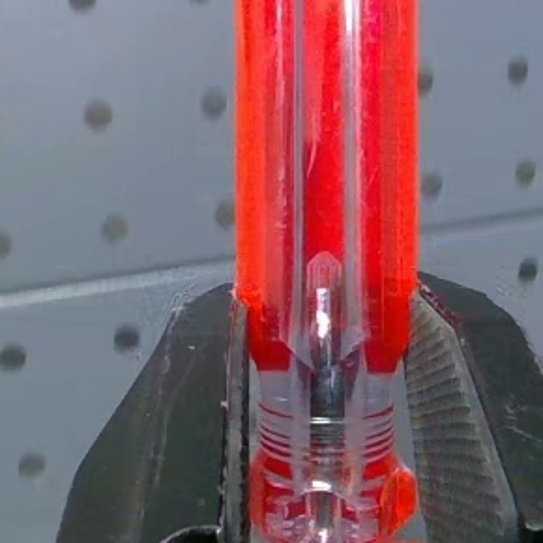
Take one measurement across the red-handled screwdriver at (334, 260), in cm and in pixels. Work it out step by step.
Physical size ≈ 2.3 cm
Edges: (238, 260), (416, 260)
Size in the image = 416 - 238 = 178 px
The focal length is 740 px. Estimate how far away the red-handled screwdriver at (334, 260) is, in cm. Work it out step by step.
Distance from the camera = focal length * physical size / size in the image = 740 * 2.3 / 178 = 9.6 cm
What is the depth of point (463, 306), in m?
0.085
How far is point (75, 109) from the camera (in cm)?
16.8
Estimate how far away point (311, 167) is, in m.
0.089
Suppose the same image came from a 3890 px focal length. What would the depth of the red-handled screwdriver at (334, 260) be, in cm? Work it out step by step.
Distance from the camera = focal length * physical size / size in the image = 3890 * 2.3 / 178 = 50.3 cm
